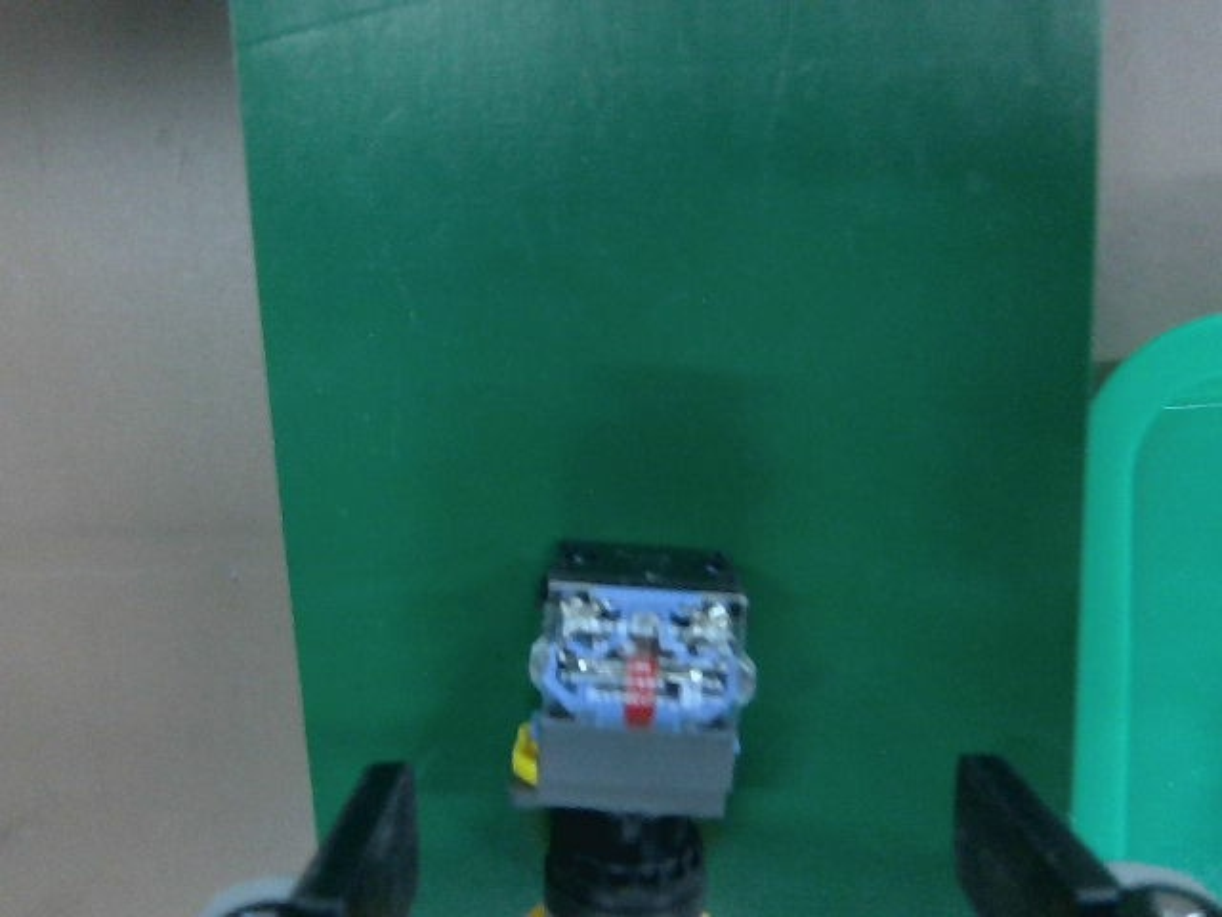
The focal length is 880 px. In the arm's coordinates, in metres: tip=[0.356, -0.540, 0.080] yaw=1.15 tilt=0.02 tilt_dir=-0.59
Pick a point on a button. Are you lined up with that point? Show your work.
Button: at (638, 696)
Where the gripper would land: (682, 784)
Offset right in the image ≈ -0.008 m
Offset up in the image ≈ 0.022 m
Image right, in the arm's axes = (cos(yaw), sin(yaw)) = (cos(1.15), sin(1.15)) = (0.408, 0.913)
Image up, in the arm's axes = (-sin(yaw), cos(yaw)) = (-0.913, 0.408)
Move = offset right × image right + offset up × image up = -0.008 × (0.408, 0.913) + 0.022 × (-0.913, 0.408) = (-0.023, 0.002) m
Target = tip + move = (0.356, -0.540) + (-0.023, 0.002) = (0.333, -0.538) m
Distance to move = √((-0.023)² + 0.002²) = 0.023 m
Lined up (within 0.02 m)? 0.023 ≥ 0.02, so no
